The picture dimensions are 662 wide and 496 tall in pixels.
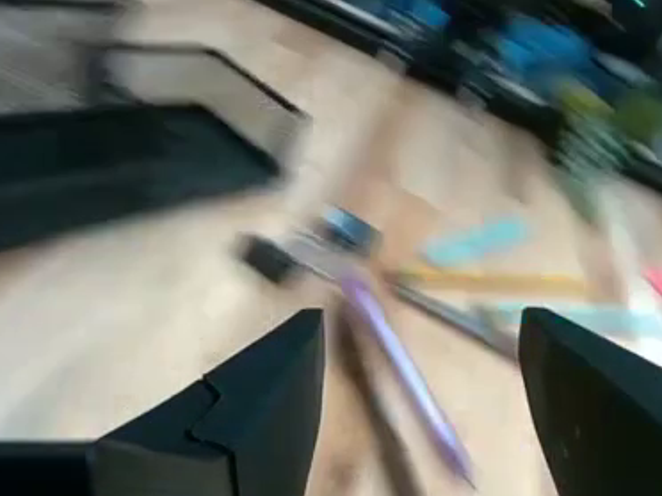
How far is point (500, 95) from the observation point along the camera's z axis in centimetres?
69.7

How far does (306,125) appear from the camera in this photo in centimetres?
49.0

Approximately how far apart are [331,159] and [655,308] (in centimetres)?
29.3

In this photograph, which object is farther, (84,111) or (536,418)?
(84,111)

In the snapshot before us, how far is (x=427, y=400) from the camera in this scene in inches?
11.36

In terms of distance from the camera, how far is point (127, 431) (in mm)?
65

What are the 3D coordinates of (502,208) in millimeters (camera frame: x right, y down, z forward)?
(152, -35, 500)

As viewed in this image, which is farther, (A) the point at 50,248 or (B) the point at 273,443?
(A) the point at 50,248

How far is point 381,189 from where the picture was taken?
0.452 metres

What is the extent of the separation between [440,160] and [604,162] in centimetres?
20.3

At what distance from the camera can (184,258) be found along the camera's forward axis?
316mm

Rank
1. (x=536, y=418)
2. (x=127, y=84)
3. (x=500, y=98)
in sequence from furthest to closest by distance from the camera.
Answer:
(x=500, y=98) → (x=127, y=84) → (x=536, y=418)

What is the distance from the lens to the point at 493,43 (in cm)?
67.2

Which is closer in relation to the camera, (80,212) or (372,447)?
(372,447)

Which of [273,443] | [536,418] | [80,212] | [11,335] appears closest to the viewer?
[273,443]

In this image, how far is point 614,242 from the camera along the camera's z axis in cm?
53.0

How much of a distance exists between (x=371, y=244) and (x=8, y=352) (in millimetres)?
217

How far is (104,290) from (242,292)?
68mm

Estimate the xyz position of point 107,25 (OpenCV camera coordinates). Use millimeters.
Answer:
(-117, -117, 310)

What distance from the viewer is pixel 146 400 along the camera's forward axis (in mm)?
244

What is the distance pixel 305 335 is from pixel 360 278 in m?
0.260

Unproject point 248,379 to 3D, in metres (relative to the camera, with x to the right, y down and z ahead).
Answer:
(-0.011, 0.017, 0.076)

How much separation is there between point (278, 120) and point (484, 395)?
0.215 meters
